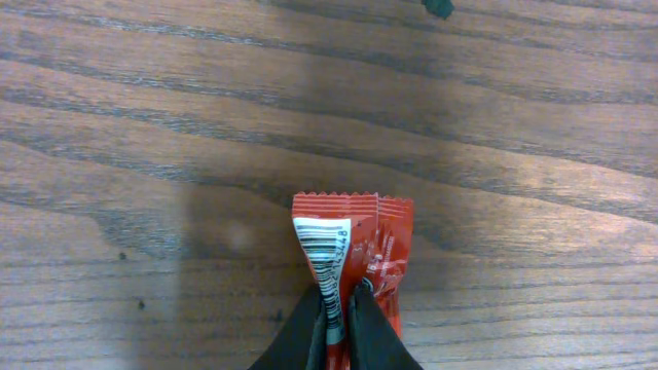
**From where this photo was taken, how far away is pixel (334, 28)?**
About 10 centimeters

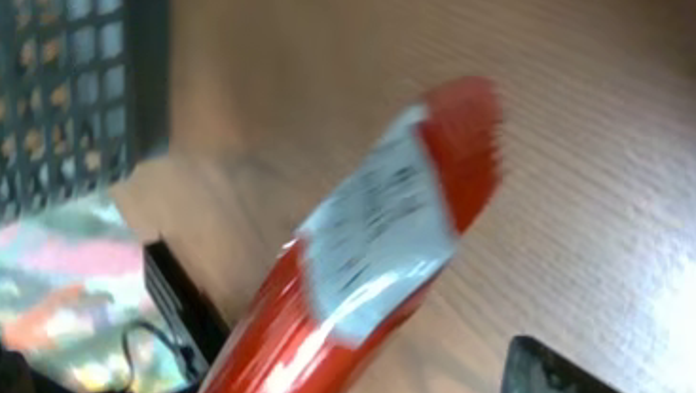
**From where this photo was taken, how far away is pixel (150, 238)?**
About 67 centimeters

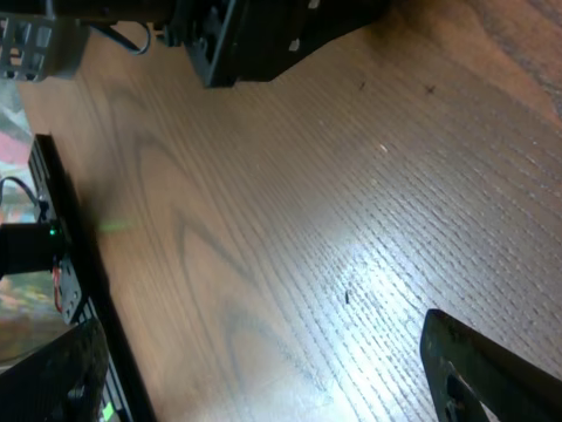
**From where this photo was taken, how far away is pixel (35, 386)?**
About 7 centimeters

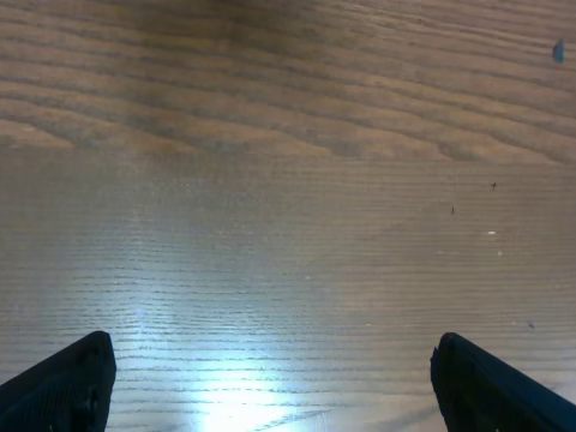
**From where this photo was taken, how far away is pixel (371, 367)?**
About 29 centimeters

